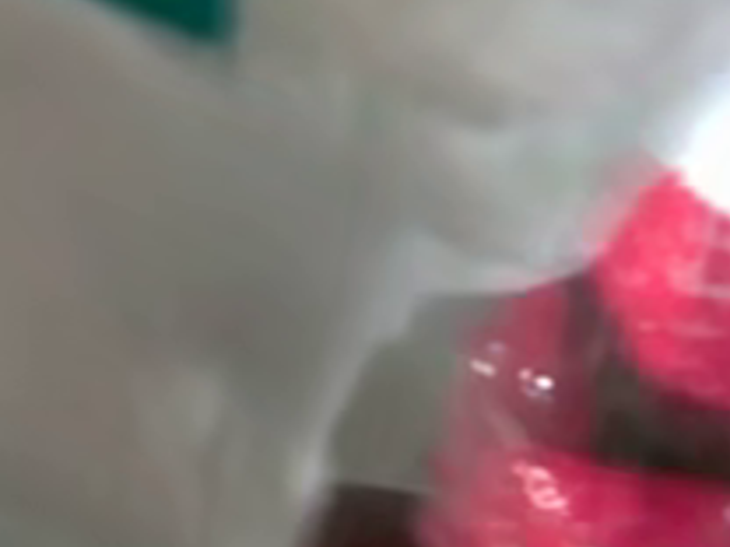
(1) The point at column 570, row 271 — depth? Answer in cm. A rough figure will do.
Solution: 12
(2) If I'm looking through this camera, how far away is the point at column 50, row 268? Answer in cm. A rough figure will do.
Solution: 9
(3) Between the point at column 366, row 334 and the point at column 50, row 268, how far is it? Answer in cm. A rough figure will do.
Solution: 3
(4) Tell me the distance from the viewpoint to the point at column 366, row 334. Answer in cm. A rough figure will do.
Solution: 11
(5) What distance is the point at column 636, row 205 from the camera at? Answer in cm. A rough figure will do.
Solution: 12
